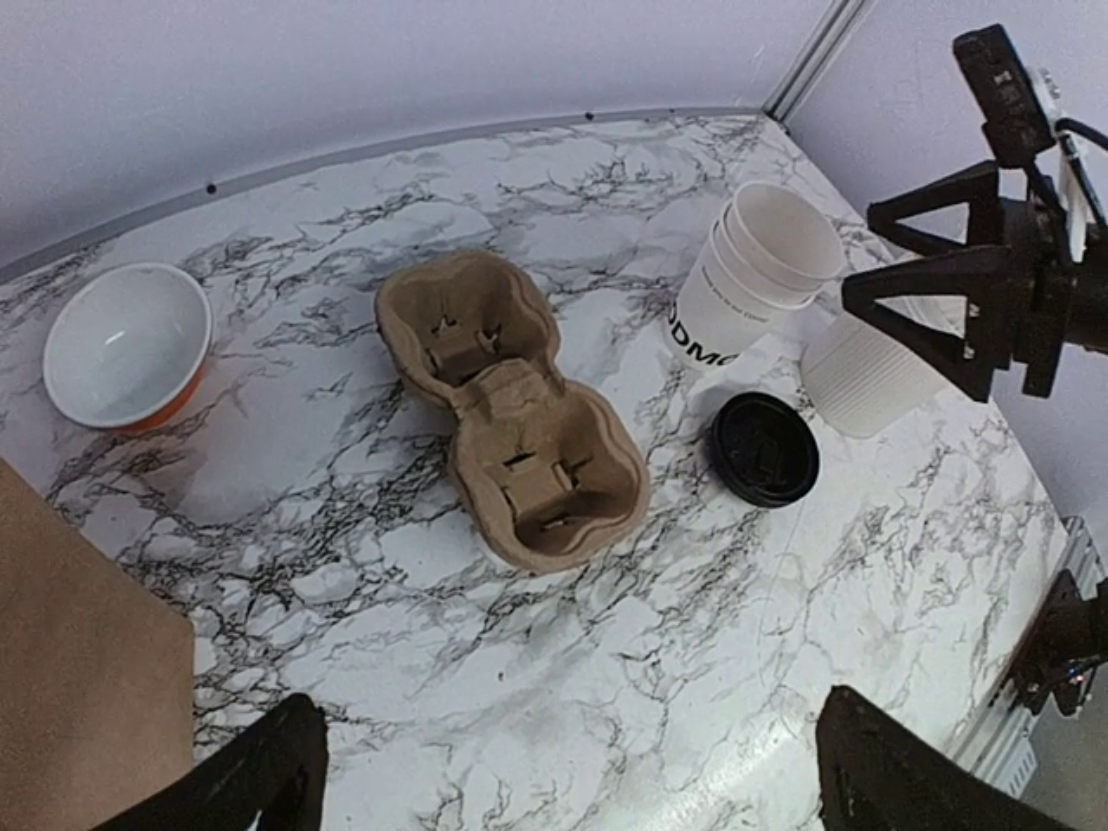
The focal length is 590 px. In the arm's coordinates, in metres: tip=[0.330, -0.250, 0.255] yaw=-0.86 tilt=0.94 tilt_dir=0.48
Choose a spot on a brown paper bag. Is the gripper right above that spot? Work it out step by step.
Brown paper bag: at (94, 650)
Going straight down, the gripper lands at: (445, 710)
Gap right in the image ~ -0.152 m
Gap up in the image ~ 0.006 m
Image right, in the arm's axes = (cos(yaw), sin(yaw)) = (cos(-0.86), sin(-0.86)) = (0.652, -0.758)
Image up, in the arm's axes = (-sin(yaw), cos(yaw)) = (0.758, 0.652)
Move = gap right * image right + gap up * image up = -0.152 * (0.652, -0.758) + 0.006 * (0.758, 0.652) = (-0.095, 0.119) m
Target = tip + move = (0.330, -0.250) + (-0.095, 0.119) = (0.235, -0.131) m
Distance to move = sqrt((-0.095)**2 + 0.119**2) = 0.152 m
Lined up (within 0.02 m)? 0.152 >= 0.02, so no
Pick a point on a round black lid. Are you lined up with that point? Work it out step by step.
Round black lid: at (764, 445)
Going straight down, the gripper lands at: (445, 710)
Gap right in the image ~ 0.227 m
Gap up in the image ~ 0.186 m
Image right, in the arm's axes = (cos(yaw), sin(yaw)) = (cos(-0.86), sin(-0.86)) = (0.652, -0.758)
Image up, in the arm's axes = (-sin(yaw), cos(yaw)) = (0.758, 0.652)
Move = gap right * image right + gap up * image up = 0.227 * (0.652, -0.758) + 0.186 * (0.758, 0.652) = (0.289, -0.051) m
Target = tip + move = (0.330, -0.250) + (0.289, -0.051) = (0.619, -0.301) m
Distance to move = sqrt(0.289**2 + (-0.051)**2) = 0.293 m
Lined up (within 0.02 m)? 0.293 >= 0.02, so no
